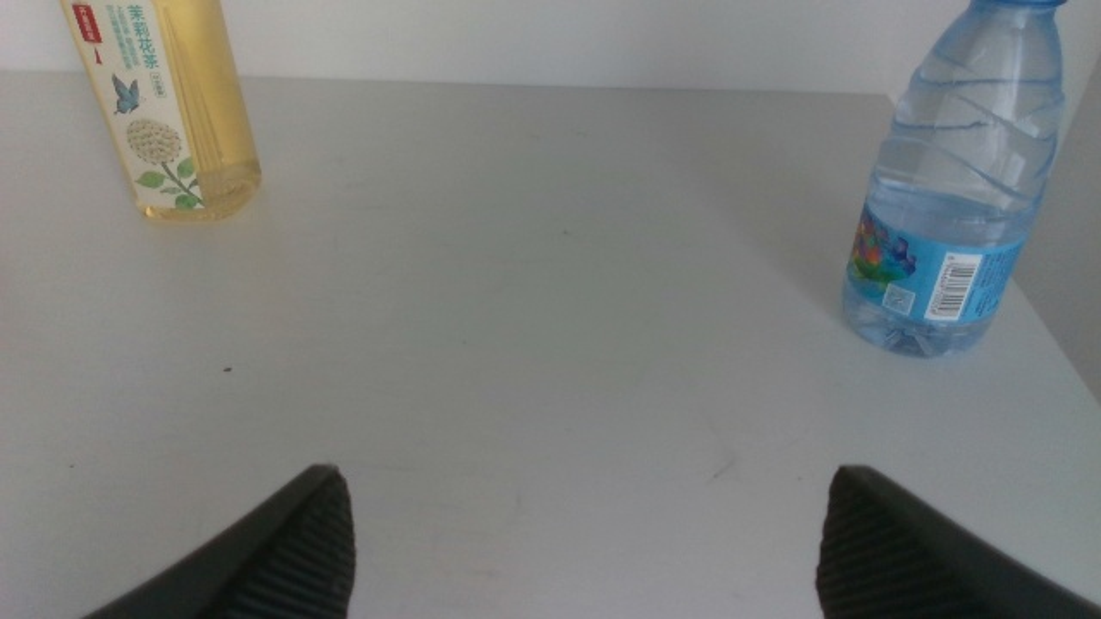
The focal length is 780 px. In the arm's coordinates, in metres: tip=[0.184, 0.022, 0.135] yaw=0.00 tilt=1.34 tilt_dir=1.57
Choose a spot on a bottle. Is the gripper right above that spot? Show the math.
Bottle: pixel (960, 169)
Where the gripper would land: below the image
Error right in the image: about 0.148 m
Error up in the image: about 0.195 m
Image right, in the arm's axes = (cos(yaw), sin(yaw)) = (cos(0.00), sin(0.00)) = (1.000, 0.000)
Image up, in the arm's axes = (-sin(yaw), cos(yaw)) = (0.000, 1.000)
Move = error right * image right + error up * image up = 0.148 * (1.000, 0.000) + 0.195 * (0.000, 1.000) = (0.148, 0.195) m
Target = tip + move = (0.184, 0.022) + (0.148, 0.195) = (0.332, 0.217) m
Length of the move = sqrt(0.148^2 + 0.195^2) = 0.245 m
Lined up (within 0.02 m)? 0.245 >= 0.02, so no
